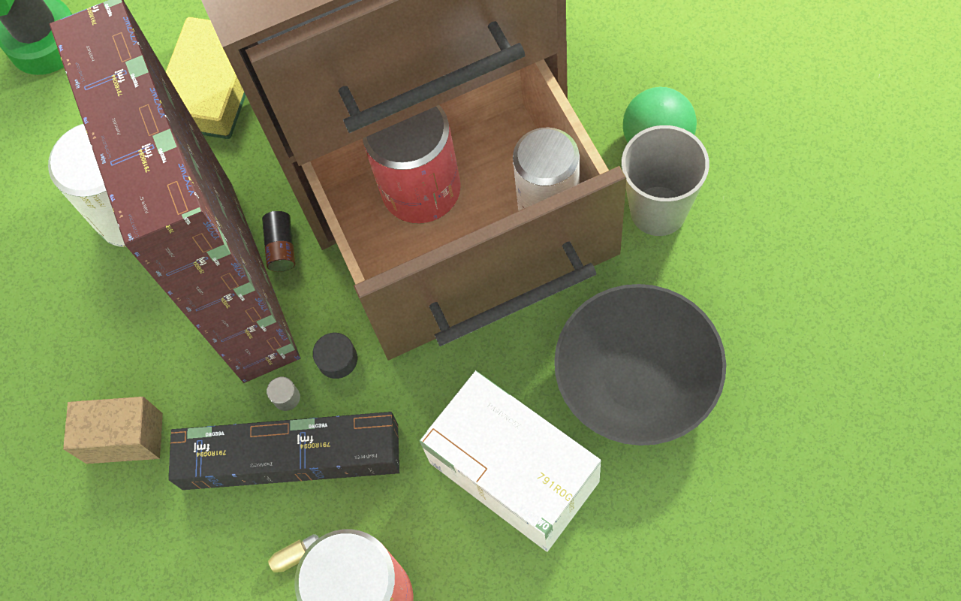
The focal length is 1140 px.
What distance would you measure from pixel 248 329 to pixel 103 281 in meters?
0.22

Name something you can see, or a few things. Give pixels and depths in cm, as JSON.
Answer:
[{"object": "bowl", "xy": [640, 364], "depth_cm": 98.5}, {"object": "battery", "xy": [278, 241], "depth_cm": 103.4}]

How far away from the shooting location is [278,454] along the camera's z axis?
0.94m

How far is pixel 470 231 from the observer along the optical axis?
1.04 metres

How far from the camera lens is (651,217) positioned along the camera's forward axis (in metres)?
0.99

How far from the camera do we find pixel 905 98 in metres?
1.07

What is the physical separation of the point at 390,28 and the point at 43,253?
1.537ft

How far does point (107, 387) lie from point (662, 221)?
51.4cm

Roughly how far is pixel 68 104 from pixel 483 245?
0.51 m

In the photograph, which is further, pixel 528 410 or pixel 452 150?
pixel 452 150

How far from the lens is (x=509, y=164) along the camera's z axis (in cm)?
106.1

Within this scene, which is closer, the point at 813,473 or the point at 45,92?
the point at 813,473

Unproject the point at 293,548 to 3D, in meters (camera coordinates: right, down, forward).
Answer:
(-0.154, 0.203, 0.935)

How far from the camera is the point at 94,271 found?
1.07 metres

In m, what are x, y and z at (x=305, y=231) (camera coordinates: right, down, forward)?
(-0.164, -0.065, 1.065)

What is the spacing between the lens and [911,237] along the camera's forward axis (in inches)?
39.93

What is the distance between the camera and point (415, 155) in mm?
946

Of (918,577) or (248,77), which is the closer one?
(248,77)
